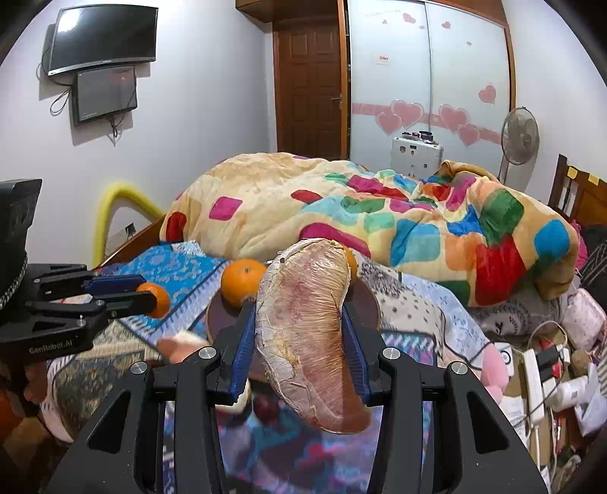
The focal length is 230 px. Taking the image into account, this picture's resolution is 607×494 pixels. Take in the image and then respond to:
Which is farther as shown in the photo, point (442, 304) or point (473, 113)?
point (473, 113)

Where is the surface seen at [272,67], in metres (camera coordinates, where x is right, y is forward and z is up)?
(-0.286, 2.135, 2.183)

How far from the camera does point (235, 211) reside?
0.608 m

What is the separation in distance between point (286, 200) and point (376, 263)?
0.987 ft

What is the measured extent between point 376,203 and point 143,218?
4.480 ft

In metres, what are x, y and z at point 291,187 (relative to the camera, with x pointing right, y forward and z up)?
(-0.014, 0.712, 0.202)

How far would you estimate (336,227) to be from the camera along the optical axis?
1.583ft

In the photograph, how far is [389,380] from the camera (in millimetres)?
66

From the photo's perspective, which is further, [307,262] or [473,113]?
[473,113]

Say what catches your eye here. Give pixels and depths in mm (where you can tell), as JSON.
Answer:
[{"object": "plate", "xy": [218, 319], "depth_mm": 248}, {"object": "wrapped pink pomelo wedge", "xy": [307, 331], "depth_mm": 103}, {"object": "fan", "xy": [520, 137]}]

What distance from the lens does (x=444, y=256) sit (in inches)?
17.08

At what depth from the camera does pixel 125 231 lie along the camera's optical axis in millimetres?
1145

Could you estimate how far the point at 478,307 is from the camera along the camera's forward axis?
0.394 metres

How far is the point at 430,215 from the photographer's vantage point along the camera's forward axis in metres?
0.548

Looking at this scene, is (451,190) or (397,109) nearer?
(451,190)

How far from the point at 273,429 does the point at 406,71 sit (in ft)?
7.192

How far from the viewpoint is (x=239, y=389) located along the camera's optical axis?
7.1cm

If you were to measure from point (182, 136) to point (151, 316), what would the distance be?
5.588 feet
